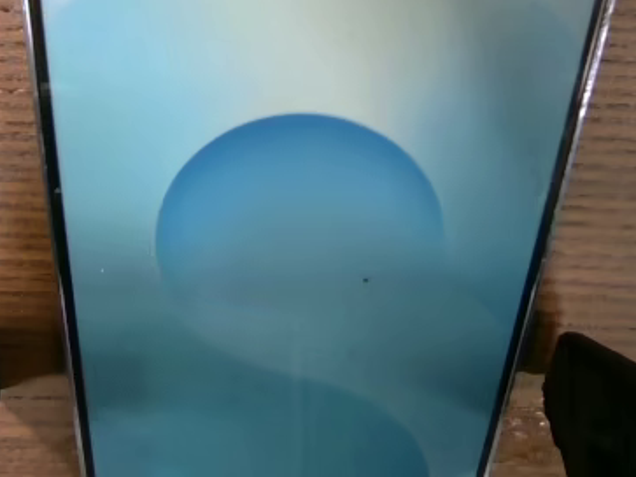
Q: Hey, is the phone @ <316, 53> within 8.2 cm of your fingertips right now? (yes/no)
A: Yes.
